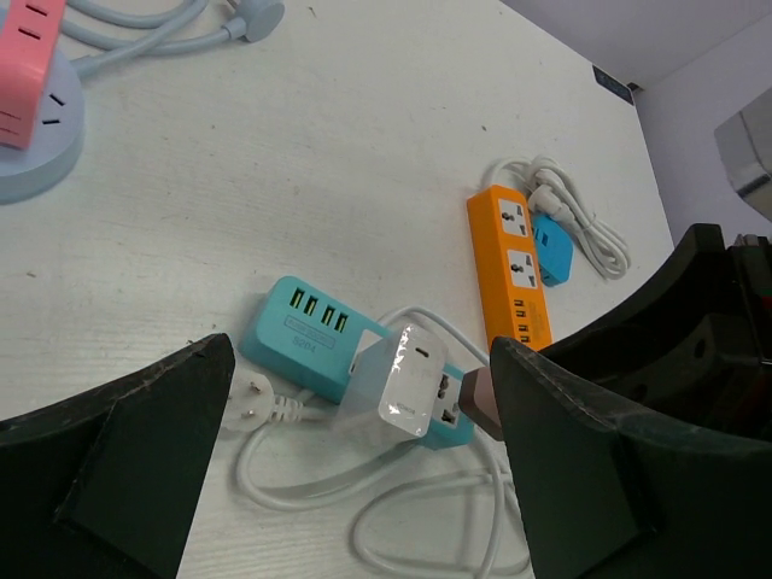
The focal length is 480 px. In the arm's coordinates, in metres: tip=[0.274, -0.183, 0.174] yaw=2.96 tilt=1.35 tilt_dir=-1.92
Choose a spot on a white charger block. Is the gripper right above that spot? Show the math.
White charger block: pixel (387, 404)
Spot straight below the gripper: (204, 411)
Error right in the image ≈ 0.058 m
Error up in the image ≈ -0.004 m
Image right, in the arm's axes = (cos(yaw), sin(yaw)) = (cos(2.96), sin(2.96)) = (-0.984, 0.181)
Image up, in the arm's axes = (-sin(yaw), cos(yaw)) = (-0.181, -0.984)
Move = error right · image right + error up · image up = 0.058 · (-0.984, 0.181) + (-0.004) · (-0.181, -0.984) = (-0.056, 0.014) m
Goal = tip + move = (0.274, -0.183) + (-0.056, 0.014) = (0.218, -0.169) m
Length of the move = √((-0.056)² + 0.014²) = 0.058 m
Lined up (within 0.02 m)? 0.058 ≥ 0.02, so no
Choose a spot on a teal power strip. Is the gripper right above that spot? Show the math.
Teal power strip: pixel (304, 337)
Spot straight below the gripper: (204, 411)
Error right in the image ≈ 0.041 m
Error up in the image ≈ 0.042 m
Image right, in the arm's axes = (cos(yaw), sin(yaw)) = (cos(2.96), sin(2.96)) = (-0.984, 0.181)
Image up, in the arm's axes = (-sin(yaw), cos(yaw)) = (-0.181, -0.984)
Move = error right · image right + error up · image up = 0.041 · (-0.984, 0.181) + 0.042 · (-0.181, -0.984) = (-0.048, -0.034) m
Goal = tip + move = (0.274, -0.183) + (-0.048, -0.034) = (0.226, -0.217) m
Length of the move = √((-0.048)² + (-0.034)²) = 0.059 m
Lined up (within 0.02 m)? 0.059 ≥ 0.02, so no
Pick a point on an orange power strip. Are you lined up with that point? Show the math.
Orange power strip: pixel (499, 220)
Spot straight below the gripper: (204, 411)
Error right in the image ≈ 0.221 m
Error up in the image ≈ 0.183 m
Image right, in the arm's axes = (cos(yaw), sin(yaw)) = (cos(2.96), sin(2.96)) = (-0.984, 0.181)
Image up, in the arm's axes = (-sin(yaw), cos(yaw)) = (-0.181, -0.984)
Move = error right · image right + error up · image up = 0.221 · (-0.984, 0.181) + 0.183 · (-0.181, -0.984) = (-0.251, -0.140) m
Goal = tip + move = (0.274, -0.183) + (-0.251, -0.140) = (0.023, -0.323) m
Length of the move = √((-0.251)² + (-0.140)²) = 0.287 m
Lined up (within 0.02 m)? 0.287 ≥ 0.02, so no
